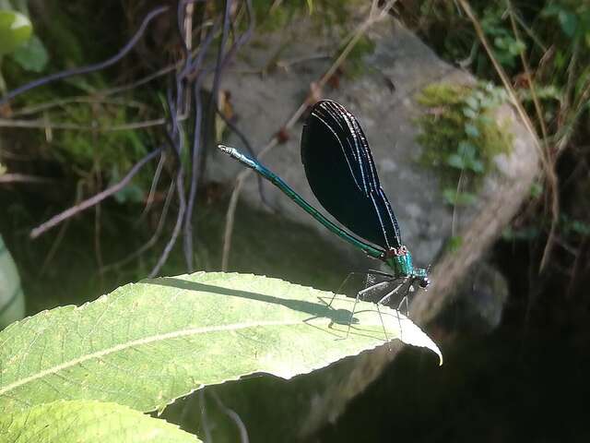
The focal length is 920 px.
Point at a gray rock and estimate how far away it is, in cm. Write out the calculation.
Location: (395, 181)
Endpoints: (333, 41), (392, 358)
Apparent size = √((392 − 333)² + (358 − 41)²) = 322 px
Actual size ≈ 10.3 cm
Distance from the camera = focal length × actual size ÷ apparent size = 920 × 10.3 ÷ 322 = 29.4 cm
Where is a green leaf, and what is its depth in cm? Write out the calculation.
Location: (31, 55)
Endpoints: (17, 48), (46, 63)
Apparent size = √((46 − 17)² + (63 − 48)²) = 33 px
Actual size ≈ 1.0 cm
Distance from the camera = focal length × actual size ÷ apparent size = 920 × 1.0 ÷ 33 = 27.9 cm
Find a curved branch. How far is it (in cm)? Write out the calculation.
Location: (94, 197)
Endpoints: (30, 237), (161, 149)
Apparent size = √((161 − 30)² + (237 − 149)²) = 158 px
Actual size ≈ 4.5 cm
Distance from the camera = focal length × actual size ÷ apparent size = 920 × 4.5 ÷ 158 = 26.2 cm
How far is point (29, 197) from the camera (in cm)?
30.8
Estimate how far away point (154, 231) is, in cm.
30.5
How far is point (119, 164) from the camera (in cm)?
30.0
